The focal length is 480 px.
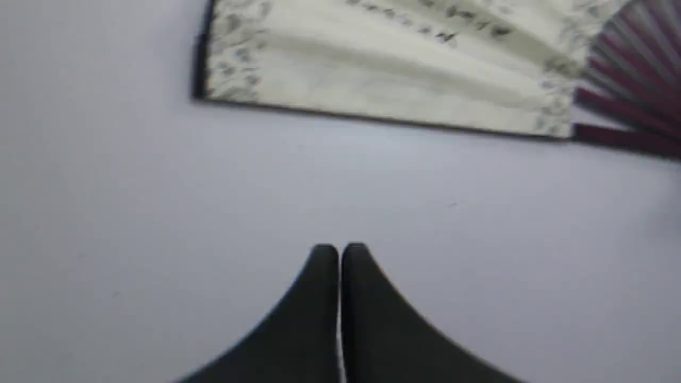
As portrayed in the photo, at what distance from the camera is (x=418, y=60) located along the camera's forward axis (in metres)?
0.254

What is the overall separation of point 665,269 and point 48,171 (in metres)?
0.320

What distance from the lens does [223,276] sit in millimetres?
224

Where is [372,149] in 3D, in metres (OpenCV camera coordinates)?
(0.019, -0.007, 0.245)

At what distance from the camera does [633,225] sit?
0.876ft

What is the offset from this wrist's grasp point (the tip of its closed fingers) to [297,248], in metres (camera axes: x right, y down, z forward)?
(-0.020, 0.012, 0.110)

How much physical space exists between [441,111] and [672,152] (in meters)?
0.139

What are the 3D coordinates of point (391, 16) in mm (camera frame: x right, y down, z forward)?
(30, -78, 255)

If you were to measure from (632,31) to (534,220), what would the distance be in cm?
13.0

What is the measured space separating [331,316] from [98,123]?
18.2 cm

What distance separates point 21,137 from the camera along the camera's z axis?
0.707 feet

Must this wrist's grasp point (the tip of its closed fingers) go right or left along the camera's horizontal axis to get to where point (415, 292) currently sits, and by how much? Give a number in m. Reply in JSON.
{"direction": "right", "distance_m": 0.039}

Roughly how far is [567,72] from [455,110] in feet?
0.237

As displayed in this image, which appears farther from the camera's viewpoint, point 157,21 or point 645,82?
point 645,82

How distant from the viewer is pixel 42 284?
8.29 inches

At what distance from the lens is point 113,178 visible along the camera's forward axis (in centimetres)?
22.0

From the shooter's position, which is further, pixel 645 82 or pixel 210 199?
pixel 645 82

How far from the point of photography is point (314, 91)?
241mm

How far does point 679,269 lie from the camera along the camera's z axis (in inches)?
10.58

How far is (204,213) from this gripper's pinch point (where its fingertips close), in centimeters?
12.2

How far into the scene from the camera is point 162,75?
0.230 metres

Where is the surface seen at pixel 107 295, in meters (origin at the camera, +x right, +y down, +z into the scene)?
(-0.101, 0.059, 0.214)

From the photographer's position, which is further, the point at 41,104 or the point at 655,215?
the point at 655,215

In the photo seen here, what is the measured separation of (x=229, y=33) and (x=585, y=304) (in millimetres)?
230

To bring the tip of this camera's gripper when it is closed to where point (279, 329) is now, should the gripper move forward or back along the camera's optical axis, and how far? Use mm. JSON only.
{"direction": "back", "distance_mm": 45}
